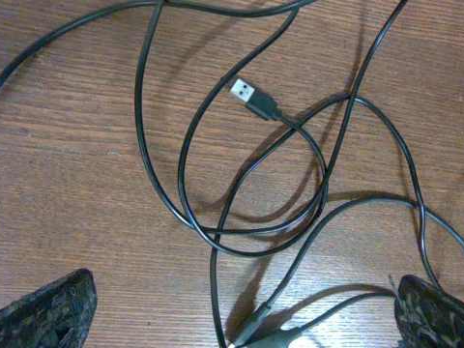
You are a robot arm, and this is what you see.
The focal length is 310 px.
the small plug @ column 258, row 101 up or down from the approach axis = up
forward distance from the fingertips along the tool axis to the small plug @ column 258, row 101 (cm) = 12.8
